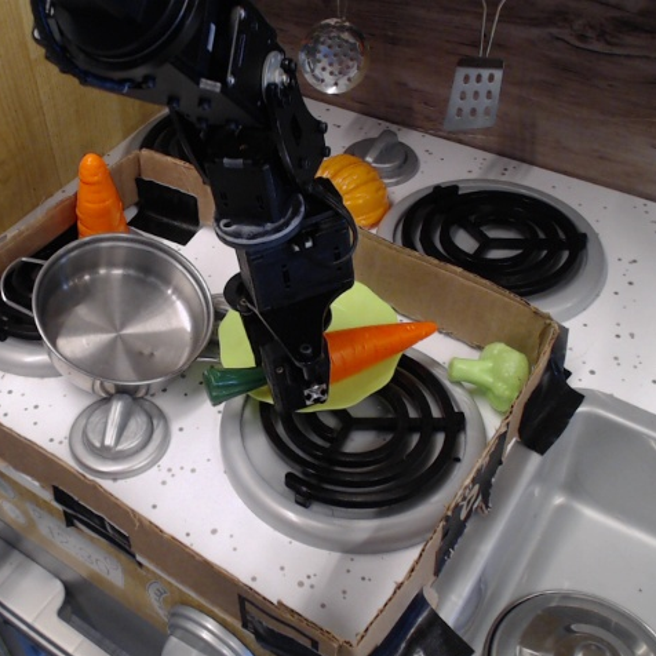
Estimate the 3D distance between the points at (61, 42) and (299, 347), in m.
0.17
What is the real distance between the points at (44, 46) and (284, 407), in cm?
20.5
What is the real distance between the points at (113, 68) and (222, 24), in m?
0.05
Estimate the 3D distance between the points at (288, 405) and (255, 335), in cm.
4.8
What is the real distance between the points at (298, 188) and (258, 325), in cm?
10.8
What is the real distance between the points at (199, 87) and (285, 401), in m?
0.17
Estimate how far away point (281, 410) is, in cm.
40.4
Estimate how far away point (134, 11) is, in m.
0.23
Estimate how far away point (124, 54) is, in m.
0.23
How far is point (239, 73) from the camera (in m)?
0.28
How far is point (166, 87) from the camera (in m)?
0.27
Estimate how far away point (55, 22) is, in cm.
24.0
